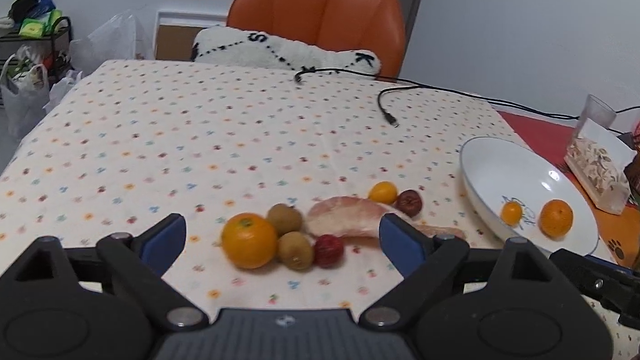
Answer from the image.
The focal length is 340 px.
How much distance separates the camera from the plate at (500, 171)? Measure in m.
0.368 metres
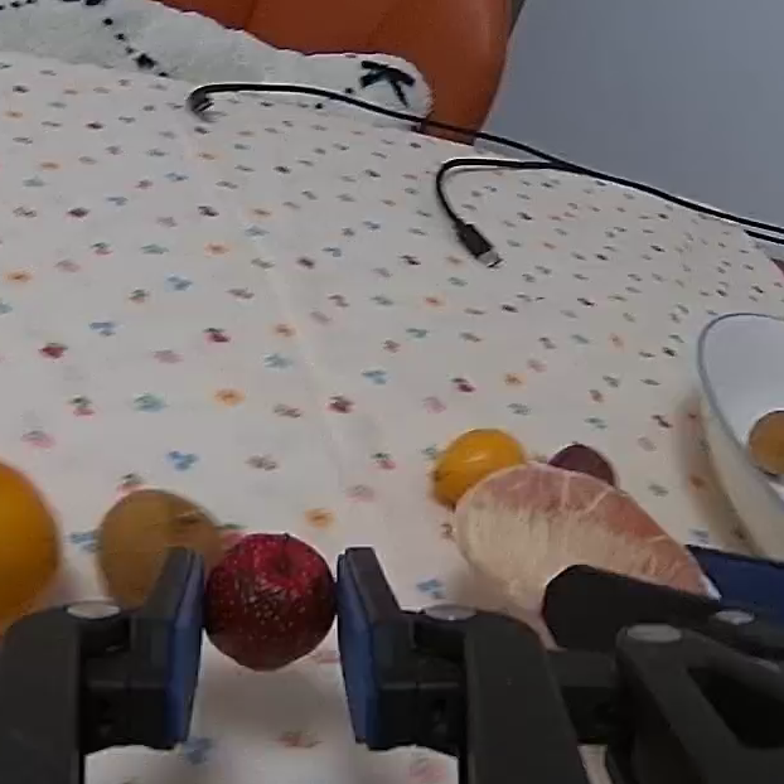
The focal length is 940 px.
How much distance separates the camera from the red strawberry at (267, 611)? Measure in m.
0.140 metres
